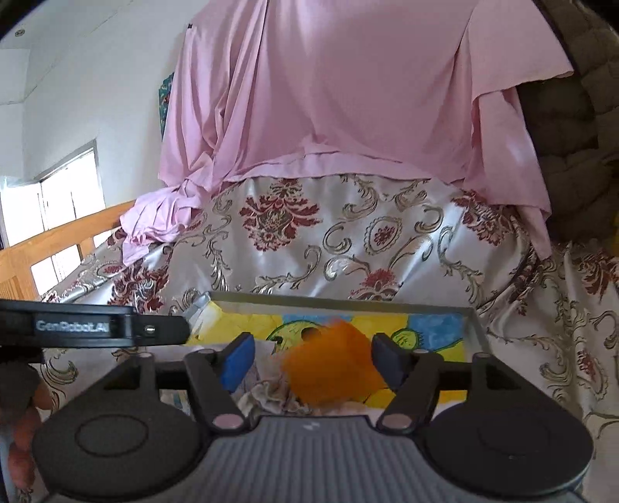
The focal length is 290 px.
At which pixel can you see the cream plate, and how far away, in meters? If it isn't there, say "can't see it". can't see it
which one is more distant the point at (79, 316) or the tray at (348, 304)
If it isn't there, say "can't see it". The tray at (348, 304) is the farther one.
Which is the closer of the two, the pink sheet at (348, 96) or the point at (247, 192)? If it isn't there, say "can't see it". The point at (247, 192), it seems.
